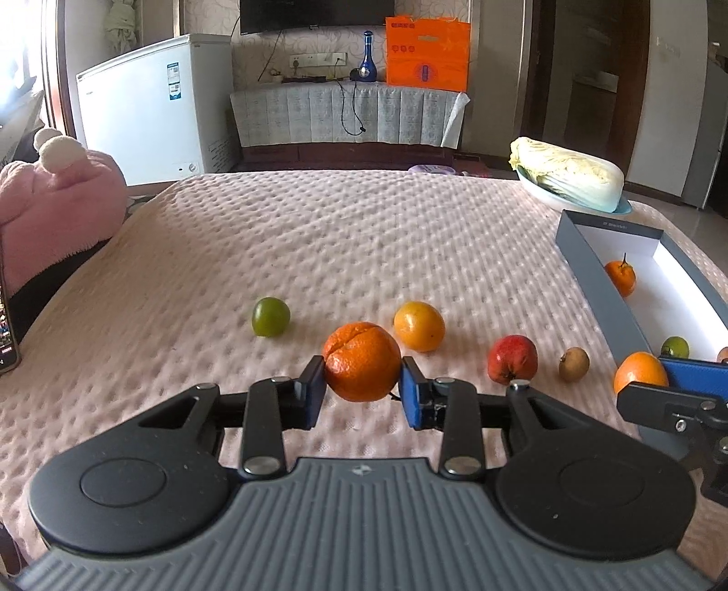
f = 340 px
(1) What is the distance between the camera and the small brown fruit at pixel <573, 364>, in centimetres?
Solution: Its depth is about 19.8 cm.
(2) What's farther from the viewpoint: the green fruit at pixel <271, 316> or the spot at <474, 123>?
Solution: The spot at <474, 123>, it's more distant.
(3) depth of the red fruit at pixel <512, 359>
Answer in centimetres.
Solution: The depth is 19.3 cm.
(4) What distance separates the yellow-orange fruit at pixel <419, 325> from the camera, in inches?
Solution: It's about 8.7 in away.
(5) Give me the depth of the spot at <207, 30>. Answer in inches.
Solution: The depth is 61.6 in.
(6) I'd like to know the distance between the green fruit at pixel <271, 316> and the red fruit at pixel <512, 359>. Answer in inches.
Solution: Looks like 6.5 in.
